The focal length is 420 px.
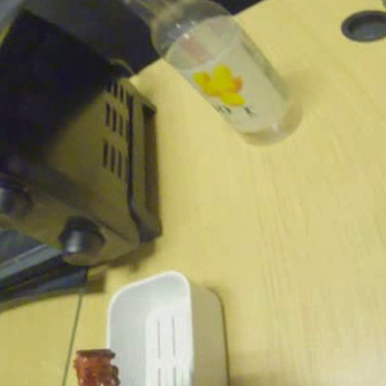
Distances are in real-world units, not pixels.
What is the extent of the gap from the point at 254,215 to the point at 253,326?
0.349ft

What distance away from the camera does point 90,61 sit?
39.1 centimetres

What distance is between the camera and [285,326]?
268mm

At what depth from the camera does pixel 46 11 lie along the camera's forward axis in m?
0.560

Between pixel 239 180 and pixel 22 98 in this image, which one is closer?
pixel 22 98

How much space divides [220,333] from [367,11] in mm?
395

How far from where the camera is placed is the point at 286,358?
25.2cm

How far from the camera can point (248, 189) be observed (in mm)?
357

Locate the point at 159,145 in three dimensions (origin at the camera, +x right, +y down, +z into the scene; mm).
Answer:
(-37, -62, 464)

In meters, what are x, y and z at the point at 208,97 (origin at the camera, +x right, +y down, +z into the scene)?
(0.015, -0.084, 0.308)

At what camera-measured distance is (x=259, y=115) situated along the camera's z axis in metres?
0.329

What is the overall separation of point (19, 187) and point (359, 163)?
252mm

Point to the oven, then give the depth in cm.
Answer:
(24, 192), 24.0 cm

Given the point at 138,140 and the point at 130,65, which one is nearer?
the point at 138,140

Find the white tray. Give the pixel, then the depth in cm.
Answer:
(169, 350), 27.6 cm

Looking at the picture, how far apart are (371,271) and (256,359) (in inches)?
4.15

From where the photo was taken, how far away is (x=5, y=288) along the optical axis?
1.273 ft

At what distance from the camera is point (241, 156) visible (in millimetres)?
382

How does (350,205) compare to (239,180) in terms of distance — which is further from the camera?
(239,180)
